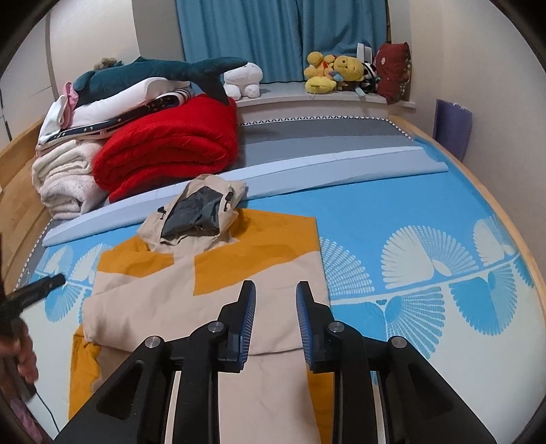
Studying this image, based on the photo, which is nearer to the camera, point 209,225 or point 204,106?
point 209,225

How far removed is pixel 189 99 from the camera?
0.655 meters

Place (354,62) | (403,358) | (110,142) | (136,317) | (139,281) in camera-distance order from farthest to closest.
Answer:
(354,62)
(110,142)
(139,281)
(136,317)
(403,358)

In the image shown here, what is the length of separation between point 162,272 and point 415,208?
64.2 cm

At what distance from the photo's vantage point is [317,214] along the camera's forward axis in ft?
1.653

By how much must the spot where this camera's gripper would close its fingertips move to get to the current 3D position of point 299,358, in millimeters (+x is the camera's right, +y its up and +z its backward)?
(35, -155, -145)

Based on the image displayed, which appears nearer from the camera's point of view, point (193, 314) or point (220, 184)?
point (193, 314)

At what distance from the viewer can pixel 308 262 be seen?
0.373m

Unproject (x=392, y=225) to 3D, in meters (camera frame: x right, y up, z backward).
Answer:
(0.282, 0.014, -0.449)

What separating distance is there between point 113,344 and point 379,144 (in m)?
1.076

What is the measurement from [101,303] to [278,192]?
0.551 m

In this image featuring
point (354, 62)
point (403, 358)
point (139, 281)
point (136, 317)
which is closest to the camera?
point (403, 358)

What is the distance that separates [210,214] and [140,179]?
0.425m

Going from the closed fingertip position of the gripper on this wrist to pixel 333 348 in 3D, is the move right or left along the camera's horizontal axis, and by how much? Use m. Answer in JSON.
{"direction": "right", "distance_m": 0.022}

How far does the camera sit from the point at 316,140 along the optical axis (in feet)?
2.633

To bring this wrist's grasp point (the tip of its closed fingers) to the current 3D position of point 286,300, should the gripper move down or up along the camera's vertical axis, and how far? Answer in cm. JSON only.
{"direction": "down", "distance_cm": 8.0}

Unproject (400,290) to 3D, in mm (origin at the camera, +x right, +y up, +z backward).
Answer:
(237, -112, -336)

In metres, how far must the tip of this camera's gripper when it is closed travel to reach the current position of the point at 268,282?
0.245

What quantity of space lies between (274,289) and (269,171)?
1.315 feet

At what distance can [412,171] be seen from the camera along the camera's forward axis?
0.578 meters

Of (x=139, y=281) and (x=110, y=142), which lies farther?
(x=110, y=142)

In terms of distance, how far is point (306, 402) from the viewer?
0.733 ft

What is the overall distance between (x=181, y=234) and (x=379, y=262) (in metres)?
0.449

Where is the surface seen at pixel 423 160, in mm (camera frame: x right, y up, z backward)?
(558, 267, -614)

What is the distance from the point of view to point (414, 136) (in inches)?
29.48

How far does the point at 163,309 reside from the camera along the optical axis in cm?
35.0

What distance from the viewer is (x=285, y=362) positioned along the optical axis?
0.893ft
